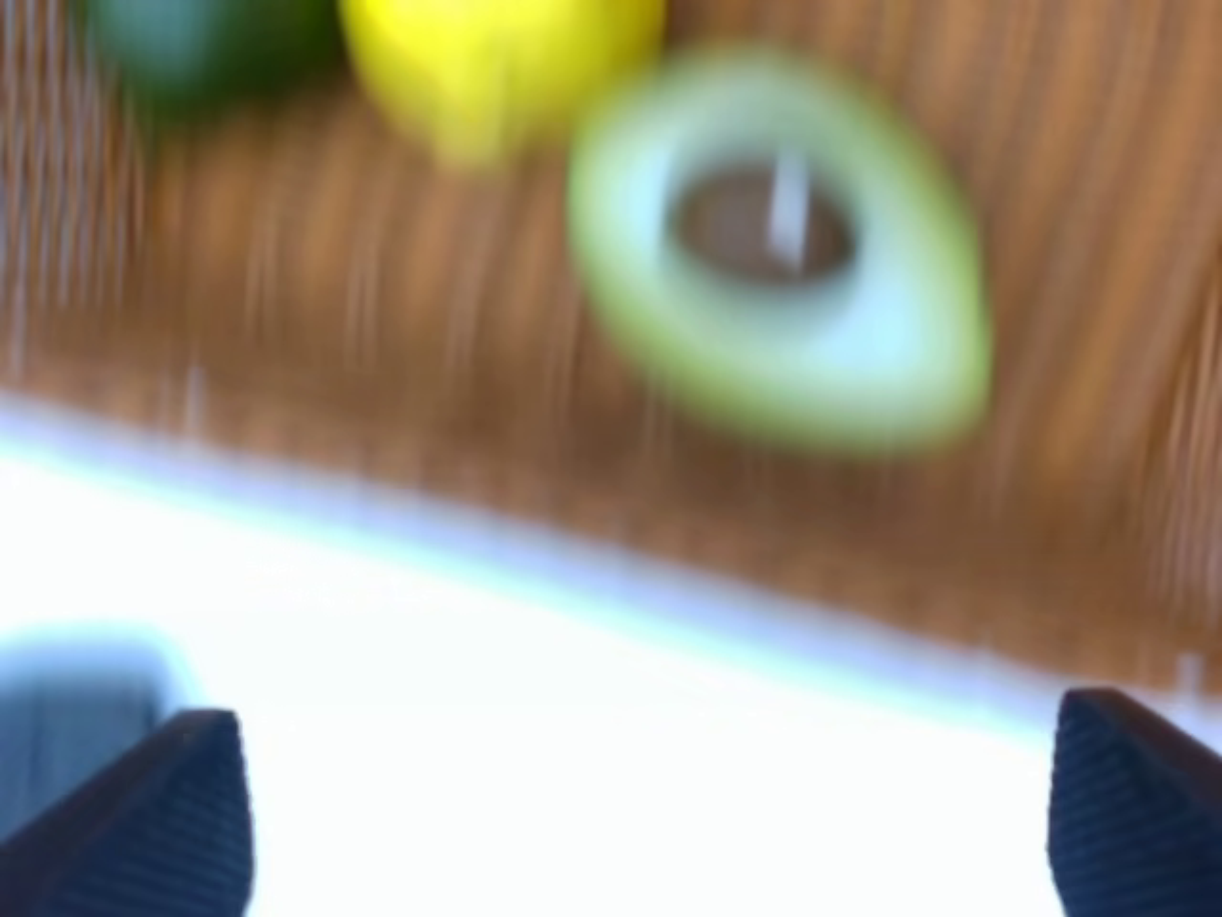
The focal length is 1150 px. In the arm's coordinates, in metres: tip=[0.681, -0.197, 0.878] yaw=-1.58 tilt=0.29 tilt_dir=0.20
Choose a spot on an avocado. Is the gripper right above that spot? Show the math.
Avocado: pixel (783, 251)
Going straight down, the gripper lands at: (664, 529)
Offset right in the picture: about 0.025 m
Offset up in the picture: about 0.062 m
Picture right, in the arm's axes = (cos(yaw), sin(yaw)) = (cos(-1.58), sin(-1.58)) = (-0.009, -1.000)
Picture up, in the arm's axes = (-sin(yaw), cos(yaw)) = (1.000, -0.009)
Move = offset right * picture right + offset up * picture up = 0.025 * (-0.009, -1.000) + 0.062 * (1.000, -0.009) = (0.062, -0.026) m
Goal = tip + move = (0.681, -0.197) + (0.062, -0.026) = (0.743, -0.223) m
Length of the move = sqrt(0.062^2 + (-0.026)^2) = 0.067 m
Lined up (within 0.02 m)? 0.067 >= 0.02, so no
